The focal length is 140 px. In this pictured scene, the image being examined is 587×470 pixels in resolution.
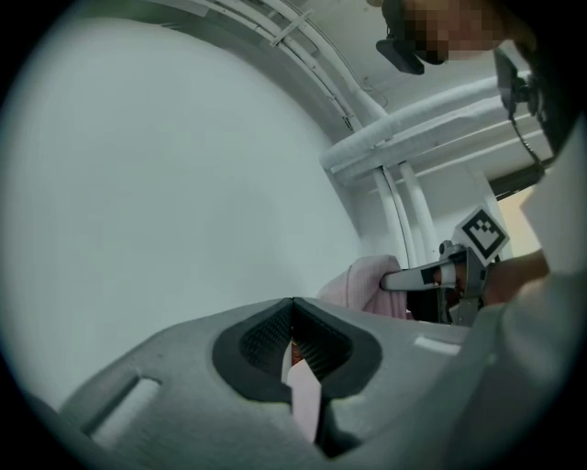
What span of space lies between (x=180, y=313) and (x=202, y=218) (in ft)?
0.730

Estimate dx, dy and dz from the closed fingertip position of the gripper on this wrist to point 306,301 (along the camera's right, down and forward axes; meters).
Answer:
(0.002, -0.002, -0.011)

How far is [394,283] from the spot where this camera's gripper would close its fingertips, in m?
0.149

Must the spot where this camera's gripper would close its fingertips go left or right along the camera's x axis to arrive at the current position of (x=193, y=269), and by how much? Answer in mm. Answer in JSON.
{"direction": "left", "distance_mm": 234}

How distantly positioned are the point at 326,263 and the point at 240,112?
802 millimetres

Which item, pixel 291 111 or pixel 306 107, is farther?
pixel 306 107

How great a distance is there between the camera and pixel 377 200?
1.085 metres

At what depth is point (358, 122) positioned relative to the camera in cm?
99.9

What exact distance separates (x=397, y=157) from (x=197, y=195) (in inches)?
43.89

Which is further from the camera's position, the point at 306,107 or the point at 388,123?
the point at 306,107

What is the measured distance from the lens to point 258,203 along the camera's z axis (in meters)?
0.440

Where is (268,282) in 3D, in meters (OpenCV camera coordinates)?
(-0.078, 0.147, 0.401)

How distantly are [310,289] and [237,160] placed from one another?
54.6cm

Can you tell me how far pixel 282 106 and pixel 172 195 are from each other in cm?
95.3

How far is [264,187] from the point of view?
0.476m

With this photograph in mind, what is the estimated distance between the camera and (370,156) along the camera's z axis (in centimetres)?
82.4

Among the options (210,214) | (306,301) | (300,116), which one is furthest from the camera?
(300,116)

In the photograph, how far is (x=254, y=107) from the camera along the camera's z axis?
21.18 inches

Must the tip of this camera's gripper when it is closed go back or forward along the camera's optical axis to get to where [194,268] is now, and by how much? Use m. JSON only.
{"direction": "forward", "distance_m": 0.158}

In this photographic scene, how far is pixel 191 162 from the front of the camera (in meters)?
0.301

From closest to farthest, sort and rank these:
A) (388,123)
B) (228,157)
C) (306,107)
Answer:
(228,157) → (388,123) → (306,107)

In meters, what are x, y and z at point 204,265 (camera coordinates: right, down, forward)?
(-0.208, 0.075, 0.286)

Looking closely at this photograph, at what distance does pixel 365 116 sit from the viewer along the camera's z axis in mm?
958

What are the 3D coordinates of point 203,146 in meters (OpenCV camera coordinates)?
(-0.274, -0.263, 0.332)

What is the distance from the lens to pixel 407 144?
65.2 cm

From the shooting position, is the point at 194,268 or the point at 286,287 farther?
the point at 286,287

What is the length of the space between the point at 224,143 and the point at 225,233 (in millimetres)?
309
